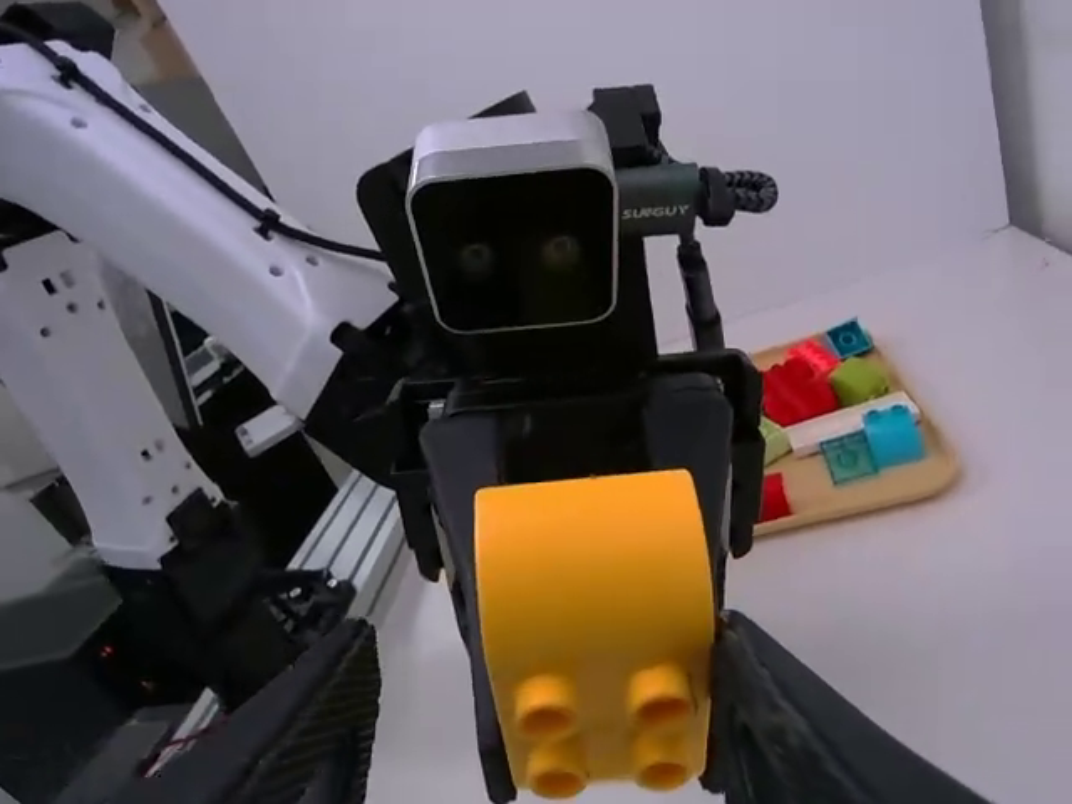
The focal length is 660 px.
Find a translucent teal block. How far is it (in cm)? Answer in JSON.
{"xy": [895, 436], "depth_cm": 47.1}
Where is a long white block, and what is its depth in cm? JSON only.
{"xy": [846, 424], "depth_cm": 51.4}
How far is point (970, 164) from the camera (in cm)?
70.5
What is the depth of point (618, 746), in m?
0.09
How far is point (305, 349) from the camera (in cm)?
26.3
